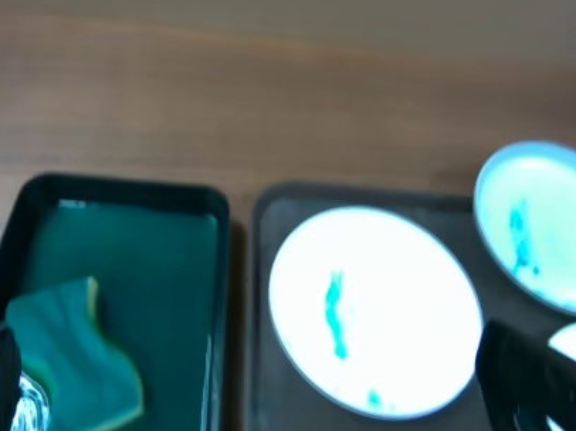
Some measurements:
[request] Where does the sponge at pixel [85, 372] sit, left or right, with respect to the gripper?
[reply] left
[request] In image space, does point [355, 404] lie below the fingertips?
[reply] yes
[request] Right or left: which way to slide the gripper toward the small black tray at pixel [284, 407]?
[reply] right
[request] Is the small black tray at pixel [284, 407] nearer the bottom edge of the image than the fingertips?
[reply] yes
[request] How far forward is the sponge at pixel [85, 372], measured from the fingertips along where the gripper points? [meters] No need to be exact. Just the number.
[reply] 0.16
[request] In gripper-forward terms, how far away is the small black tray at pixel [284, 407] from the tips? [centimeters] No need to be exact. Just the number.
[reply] 17
